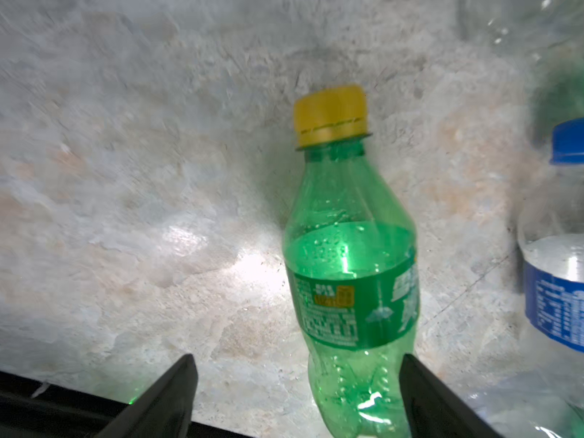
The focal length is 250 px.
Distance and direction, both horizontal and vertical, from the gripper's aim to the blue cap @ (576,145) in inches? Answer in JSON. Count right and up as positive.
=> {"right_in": 5.3, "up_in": 2.7}
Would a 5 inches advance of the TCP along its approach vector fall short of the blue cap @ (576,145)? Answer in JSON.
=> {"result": false}
